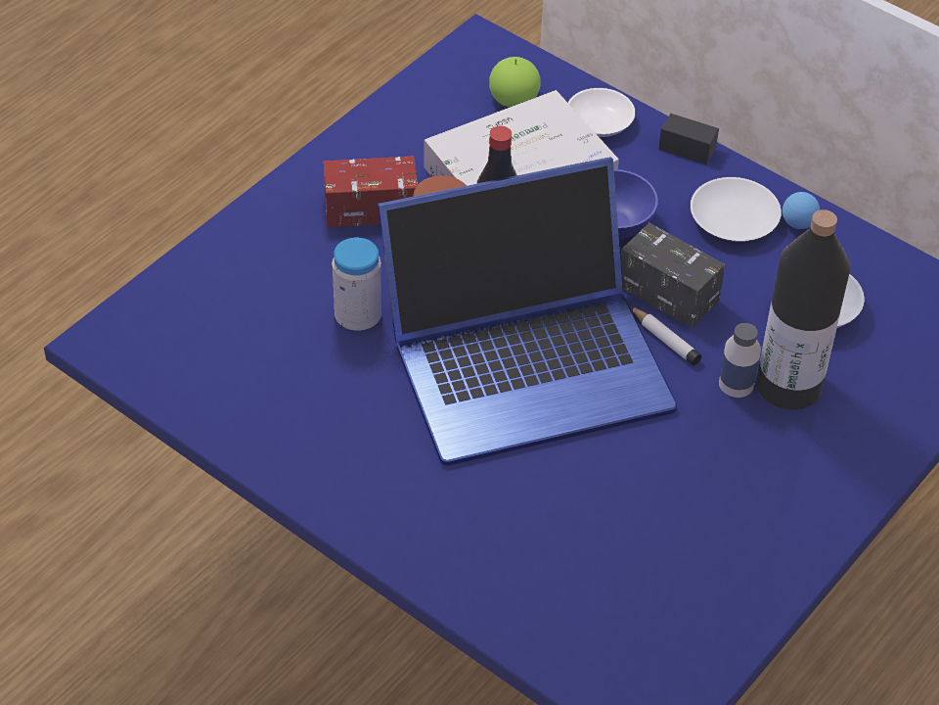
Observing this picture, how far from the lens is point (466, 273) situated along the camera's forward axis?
105.50 inches

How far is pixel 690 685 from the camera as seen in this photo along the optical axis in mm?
2358

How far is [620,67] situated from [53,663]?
1329 mm

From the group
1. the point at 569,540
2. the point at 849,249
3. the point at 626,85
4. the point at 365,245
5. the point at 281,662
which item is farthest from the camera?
the point at 626,85

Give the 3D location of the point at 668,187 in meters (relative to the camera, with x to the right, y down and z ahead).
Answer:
(0.290, -0.240, 2.919)

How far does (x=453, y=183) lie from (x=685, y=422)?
1.512ft

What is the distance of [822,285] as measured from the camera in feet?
8.09

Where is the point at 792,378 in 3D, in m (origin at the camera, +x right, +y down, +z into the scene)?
(0.420, 0.034, 2.596)

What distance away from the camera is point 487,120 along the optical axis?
292.2 centimetres

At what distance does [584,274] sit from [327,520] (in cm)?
51.3

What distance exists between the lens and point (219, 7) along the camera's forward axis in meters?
4.14

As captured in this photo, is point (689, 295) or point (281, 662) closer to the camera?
point (689, 295)

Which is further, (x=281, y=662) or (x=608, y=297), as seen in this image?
(x=281, y=662)

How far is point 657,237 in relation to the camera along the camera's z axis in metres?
2.75

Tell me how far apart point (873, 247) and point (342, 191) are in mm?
758

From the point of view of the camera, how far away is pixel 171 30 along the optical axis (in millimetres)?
4089

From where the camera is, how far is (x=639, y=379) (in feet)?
8.72
